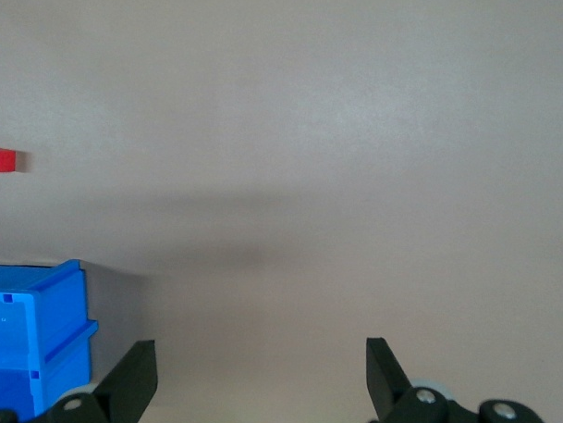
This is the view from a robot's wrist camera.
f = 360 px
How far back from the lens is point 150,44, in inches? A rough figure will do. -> 22 inches
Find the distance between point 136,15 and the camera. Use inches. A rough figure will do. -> 22 inches
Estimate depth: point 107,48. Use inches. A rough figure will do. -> 22 inches
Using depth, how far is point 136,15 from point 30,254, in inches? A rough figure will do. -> 18 inches
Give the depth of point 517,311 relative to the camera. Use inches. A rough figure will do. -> 24 inches
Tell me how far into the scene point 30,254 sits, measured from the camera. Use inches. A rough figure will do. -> 25 inches
